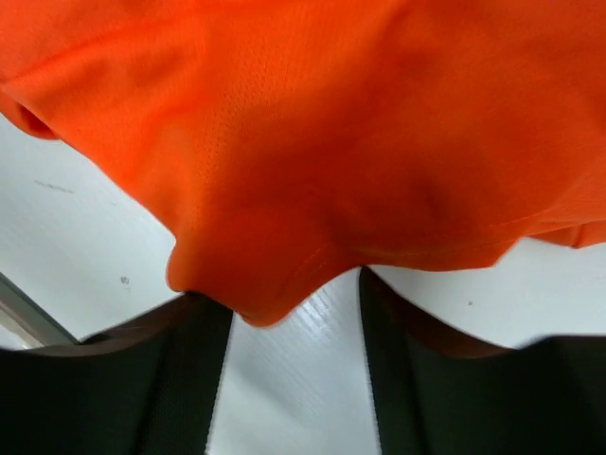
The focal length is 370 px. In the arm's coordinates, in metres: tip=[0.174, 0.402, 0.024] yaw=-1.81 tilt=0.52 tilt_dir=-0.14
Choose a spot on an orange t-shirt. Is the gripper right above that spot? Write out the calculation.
Orange t-shirt: at (308, 139)
Going straight down, the gripper lands at: (296, 272)
Error right in the image ≈ 0.007 m
Error up in the image ≈ 0.056 m
Image right, in the arm's axes = (cos(yaw), sin(yaw)) = (cos(-1.81), sin(-1.81)) = (-0.237, -0.972)
Image up, in the arm's axes = (-sin(yaw), cos(yaw)) = (0.972, -0.237)
Move = error right × image right + error up × image up = 0.007 × (-0.237, -0.972) + 0.056 × (0.972, -0.237) = (0.053, -0.020) m
New position = tip + move = (0.174, 0.402) + (0.053, -0.020) = (0.227, 0.382) m
Distance to move = √(0.053² + (-0.020)²) = 0.057 m
Lined up (within 0.02 m)? 0.057 ≥ 0.02, so no
